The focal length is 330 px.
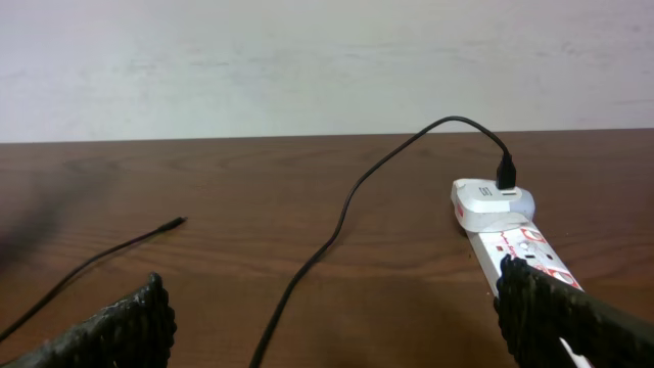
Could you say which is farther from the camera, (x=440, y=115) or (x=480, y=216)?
(x=440, y=115)

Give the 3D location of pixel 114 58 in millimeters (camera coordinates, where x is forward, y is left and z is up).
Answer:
(593, 377, 224)

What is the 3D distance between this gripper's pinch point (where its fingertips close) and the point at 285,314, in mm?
214

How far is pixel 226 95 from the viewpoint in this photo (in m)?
0.606

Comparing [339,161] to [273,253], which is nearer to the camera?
[273,253]

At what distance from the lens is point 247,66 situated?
0.576 metres

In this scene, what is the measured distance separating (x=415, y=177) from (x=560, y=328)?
41.5cm

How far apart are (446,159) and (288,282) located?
0.324 meters

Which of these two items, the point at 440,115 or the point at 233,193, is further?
the point at 440,115

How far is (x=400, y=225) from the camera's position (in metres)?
0.386

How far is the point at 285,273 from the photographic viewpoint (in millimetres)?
332

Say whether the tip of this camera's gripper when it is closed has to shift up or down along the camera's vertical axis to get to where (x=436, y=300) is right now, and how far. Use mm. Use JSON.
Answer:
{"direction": "down", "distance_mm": 69}

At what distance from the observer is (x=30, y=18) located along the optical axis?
0.575 meters

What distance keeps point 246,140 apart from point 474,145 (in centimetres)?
40.5

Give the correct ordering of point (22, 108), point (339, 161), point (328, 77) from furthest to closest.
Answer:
1. point (22, 108)
2. point (328, 77)
3. point (339, 161)

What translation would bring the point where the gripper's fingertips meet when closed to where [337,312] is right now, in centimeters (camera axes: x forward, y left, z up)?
(19.4, -1.2, -7.8)

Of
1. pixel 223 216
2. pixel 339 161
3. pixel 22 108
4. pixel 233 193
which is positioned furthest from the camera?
pixel 22 108

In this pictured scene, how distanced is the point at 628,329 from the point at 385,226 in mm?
327

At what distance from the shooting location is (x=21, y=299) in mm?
326

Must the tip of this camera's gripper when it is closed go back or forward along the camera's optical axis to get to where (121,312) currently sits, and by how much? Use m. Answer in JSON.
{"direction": "back", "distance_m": 0.019}

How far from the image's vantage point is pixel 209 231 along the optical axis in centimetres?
39.8

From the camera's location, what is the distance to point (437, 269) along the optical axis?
323mm

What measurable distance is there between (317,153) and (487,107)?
1.001 ft

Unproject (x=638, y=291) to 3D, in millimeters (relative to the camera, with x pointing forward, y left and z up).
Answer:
(286, -273, -95)

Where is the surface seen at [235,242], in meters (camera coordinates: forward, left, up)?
(0.378, 0.101, -0.068)

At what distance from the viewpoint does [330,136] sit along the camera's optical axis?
617mm

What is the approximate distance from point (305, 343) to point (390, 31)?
46.9 cm
